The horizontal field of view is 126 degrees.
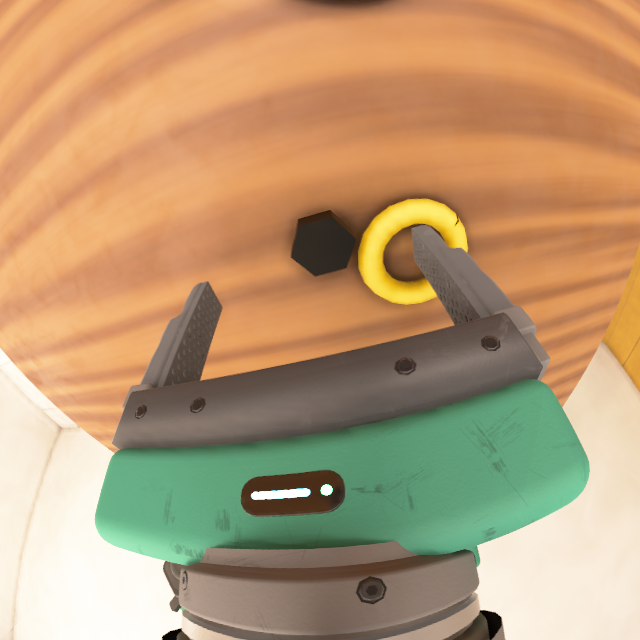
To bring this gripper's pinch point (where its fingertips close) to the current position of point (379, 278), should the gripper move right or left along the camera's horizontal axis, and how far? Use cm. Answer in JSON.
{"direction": "right", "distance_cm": 4.3}

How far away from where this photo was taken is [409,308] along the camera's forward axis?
0.214 meters

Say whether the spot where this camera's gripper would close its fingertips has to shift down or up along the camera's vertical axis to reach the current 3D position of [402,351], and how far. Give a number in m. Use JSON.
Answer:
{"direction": "down", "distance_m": 0.034}

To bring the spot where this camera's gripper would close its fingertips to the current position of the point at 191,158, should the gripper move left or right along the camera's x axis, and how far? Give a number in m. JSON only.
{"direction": "left", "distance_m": 0.068}

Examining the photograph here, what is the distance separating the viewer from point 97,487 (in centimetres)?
140.0

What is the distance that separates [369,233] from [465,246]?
0.065 m

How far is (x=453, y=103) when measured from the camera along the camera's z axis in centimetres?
12.0

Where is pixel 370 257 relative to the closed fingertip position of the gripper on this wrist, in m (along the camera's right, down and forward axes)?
(0.035, -0.010, 0.018)

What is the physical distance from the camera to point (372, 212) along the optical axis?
165 mm

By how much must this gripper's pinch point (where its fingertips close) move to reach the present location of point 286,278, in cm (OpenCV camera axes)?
(-1.7, -0.1, 4.2)

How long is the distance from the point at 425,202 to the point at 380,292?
2.55 inches

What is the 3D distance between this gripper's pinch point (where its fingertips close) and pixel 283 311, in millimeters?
67

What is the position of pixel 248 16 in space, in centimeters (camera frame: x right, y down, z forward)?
(-3.6, -15.5, 8.6)

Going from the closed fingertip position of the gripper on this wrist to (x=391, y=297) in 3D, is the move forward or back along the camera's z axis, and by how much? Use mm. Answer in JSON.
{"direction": "forward", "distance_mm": 38}

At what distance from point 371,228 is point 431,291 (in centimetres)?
6.2

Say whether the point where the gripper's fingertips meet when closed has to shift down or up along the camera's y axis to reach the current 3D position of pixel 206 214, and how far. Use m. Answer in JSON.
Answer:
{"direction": "up", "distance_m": 0.037}

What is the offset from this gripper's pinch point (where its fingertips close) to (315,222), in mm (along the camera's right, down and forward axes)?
(3, -27, 5)

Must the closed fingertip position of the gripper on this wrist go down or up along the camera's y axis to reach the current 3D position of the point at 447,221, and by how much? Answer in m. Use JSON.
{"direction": "up", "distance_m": 0.031}

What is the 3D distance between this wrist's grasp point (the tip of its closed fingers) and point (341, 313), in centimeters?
7.1

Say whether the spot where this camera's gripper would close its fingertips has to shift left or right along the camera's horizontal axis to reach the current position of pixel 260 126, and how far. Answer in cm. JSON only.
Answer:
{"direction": "left", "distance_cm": 2.7}
